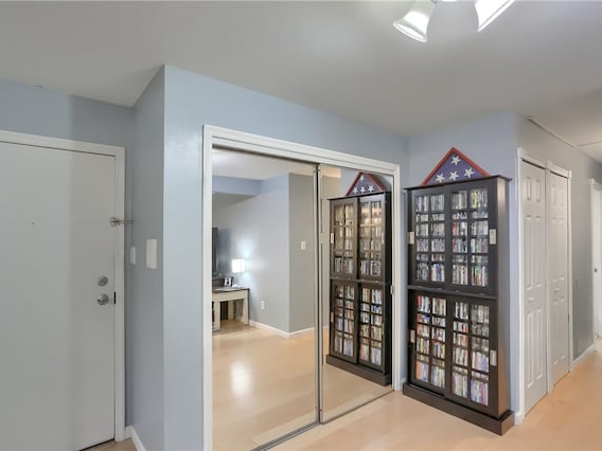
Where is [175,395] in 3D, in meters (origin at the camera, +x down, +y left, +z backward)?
(0.94, 0.69, -1.88)

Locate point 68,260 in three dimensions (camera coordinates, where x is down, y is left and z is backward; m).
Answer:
(0.23, 1.53, -2.23)

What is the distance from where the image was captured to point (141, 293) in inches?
87.2

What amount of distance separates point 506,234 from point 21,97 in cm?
345

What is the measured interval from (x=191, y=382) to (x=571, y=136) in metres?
3.92

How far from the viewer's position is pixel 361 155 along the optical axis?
115 inches

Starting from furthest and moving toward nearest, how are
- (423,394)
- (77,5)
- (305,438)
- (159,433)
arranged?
(423,394) > (305,438) > (159,433) > (77,5)

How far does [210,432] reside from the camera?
6.50 feet

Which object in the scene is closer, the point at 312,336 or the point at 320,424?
the point at 320,424

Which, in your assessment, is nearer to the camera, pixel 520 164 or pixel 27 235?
pixel 27 235

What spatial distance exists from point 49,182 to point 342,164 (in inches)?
81.1

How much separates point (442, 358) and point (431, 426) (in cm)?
54

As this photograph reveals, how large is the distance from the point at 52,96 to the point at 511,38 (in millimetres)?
2670

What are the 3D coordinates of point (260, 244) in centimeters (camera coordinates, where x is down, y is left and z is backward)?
(17, 37, -307)

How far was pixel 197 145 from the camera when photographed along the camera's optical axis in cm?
200

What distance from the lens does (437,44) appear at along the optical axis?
5.74 ft

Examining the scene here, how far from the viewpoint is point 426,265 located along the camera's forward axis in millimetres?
3043

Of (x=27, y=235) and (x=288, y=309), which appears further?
(x=288, y=309)

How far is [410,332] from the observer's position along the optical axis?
10.4 feet

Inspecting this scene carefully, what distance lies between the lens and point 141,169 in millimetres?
2242

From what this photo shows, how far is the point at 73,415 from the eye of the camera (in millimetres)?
2220

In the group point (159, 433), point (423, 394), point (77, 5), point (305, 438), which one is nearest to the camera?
point (77, 5)

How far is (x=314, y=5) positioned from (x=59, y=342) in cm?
244
